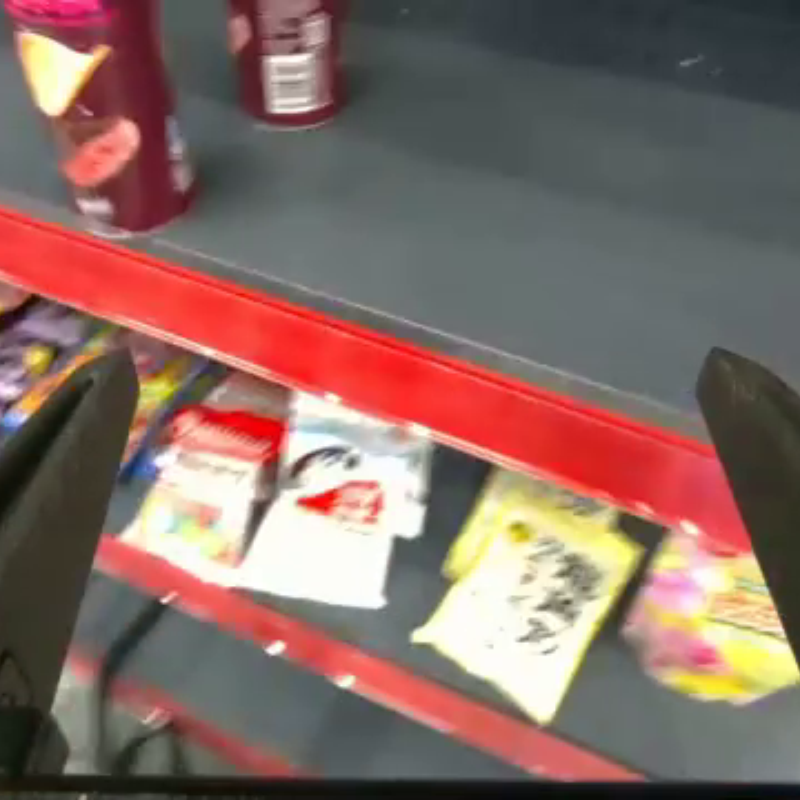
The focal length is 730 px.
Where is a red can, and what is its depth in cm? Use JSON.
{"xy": [283, 32], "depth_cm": 40.2}
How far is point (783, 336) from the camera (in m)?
0.328
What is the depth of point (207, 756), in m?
1.001
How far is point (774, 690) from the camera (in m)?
0.614
